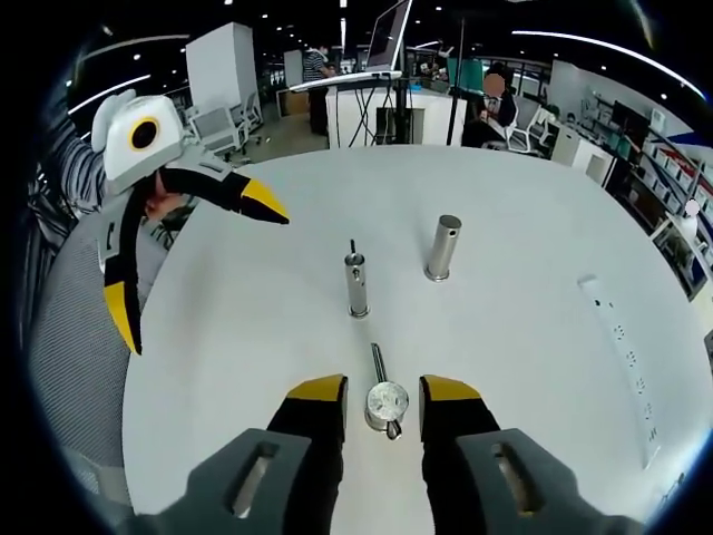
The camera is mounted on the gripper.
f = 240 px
Input: If you measured straight from point (514,420) to point (275,390) with a ruler, what would you get? A rough figure will do. Tell me briefly.
Output: 0.19 m or so.
Input: Out of point (315,168) and point (514,420), which one is the farther away? Tell me briefly.
Output: Point (315,168), by depth.
Input: please estimate depth for point (275,390)
A rough figure will do. Tell me briefly.
Output: 0.16 m.
Input: How far from point (358,149) is point (338,233)? A rough figure will do. Answer in a sentence.
Output: It's about 0.30 m.
Input: Let me know the depth of point (338,233). A rough figure will do. Tell me briefly.
Output: 0.27 m.
